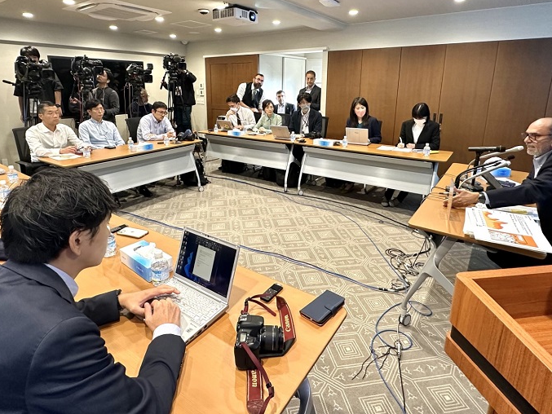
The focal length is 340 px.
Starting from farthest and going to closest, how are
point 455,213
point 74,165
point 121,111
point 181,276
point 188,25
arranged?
point 121,111 > point 188,25 > point 74,165 > point 455,213 > point 181,276

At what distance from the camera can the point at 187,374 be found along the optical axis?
972mm

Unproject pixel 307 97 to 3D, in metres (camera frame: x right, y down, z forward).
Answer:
(0.50, -1.74, 5.43)

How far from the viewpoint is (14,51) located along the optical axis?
603 centimetres

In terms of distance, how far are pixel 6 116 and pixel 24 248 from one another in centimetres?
716

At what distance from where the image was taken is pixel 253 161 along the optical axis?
17.7ft

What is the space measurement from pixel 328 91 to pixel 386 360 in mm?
5639

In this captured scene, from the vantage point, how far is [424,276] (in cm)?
214

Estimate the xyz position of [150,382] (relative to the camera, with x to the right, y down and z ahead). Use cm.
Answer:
(-30, 42, 82)

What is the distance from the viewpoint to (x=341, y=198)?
485 centimetres

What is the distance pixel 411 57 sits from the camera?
18.6 feet

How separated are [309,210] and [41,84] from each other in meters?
4.54

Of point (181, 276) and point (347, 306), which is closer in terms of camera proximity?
point (181, 276)

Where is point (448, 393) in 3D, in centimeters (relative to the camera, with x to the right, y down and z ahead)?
(89, 96, 180)

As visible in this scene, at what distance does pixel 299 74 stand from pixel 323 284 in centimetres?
832

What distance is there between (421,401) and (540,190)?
1.45 meters

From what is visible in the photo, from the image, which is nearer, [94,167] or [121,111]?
[94,167]

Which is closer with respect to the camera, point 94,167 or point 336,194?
point 94,167

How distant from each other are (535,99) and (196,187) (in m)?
5.01

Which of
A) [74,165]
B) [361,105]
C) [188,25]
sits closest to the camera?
[74,165]

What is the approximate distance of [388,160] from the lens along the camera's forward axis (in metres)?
4.22

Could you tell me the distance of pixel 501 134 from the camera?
5.23 meters

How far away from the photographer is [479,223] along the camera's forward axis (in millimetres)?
1974
